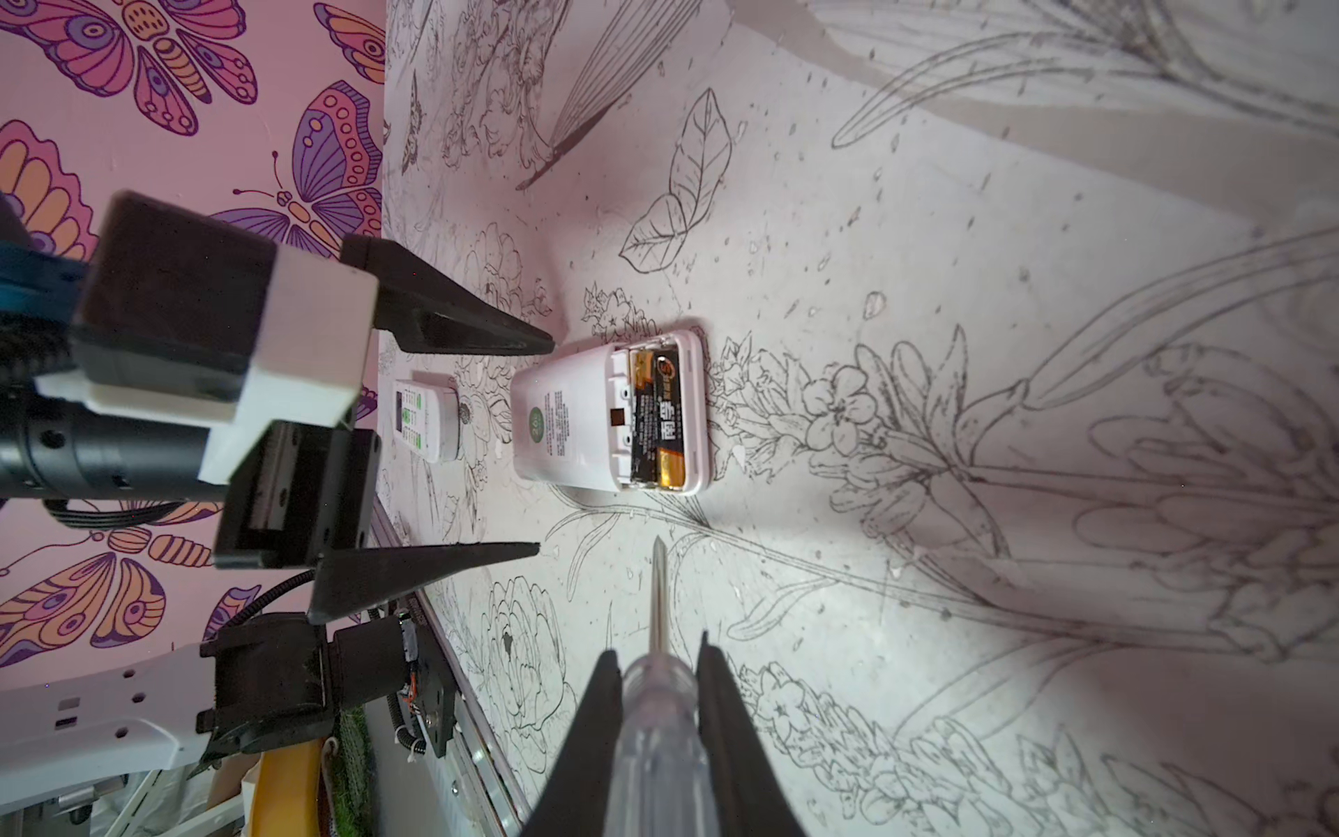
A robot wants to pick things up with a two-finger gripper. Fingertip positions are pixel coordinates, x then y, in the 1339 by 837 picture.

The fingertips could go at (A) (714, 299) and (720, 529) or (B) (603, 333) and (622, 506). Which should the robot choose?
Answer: B

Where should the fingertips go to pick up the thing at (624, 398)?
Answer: [[596, 329], [606, 511]]

